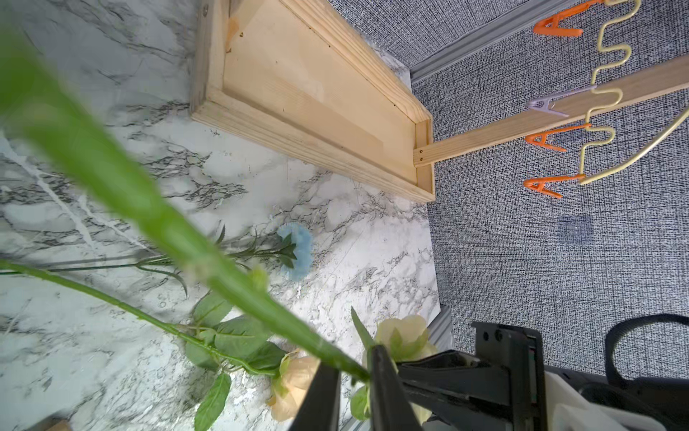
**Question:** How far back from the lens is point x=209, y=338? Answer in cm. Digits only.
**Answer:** 25.7

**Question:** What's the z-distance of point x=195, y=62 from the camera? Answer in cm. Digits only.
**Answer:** 27.0

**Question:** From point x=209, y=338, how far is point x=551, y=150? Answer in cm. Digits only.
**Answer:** 77.0

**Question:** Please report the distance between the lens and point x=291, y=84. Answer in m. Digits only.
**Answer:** 0.370

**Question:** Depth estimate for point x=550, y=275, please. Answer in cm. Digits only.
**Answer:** 61.3

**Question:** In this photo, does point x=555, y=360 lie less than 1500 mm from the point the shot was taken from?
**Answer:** yep

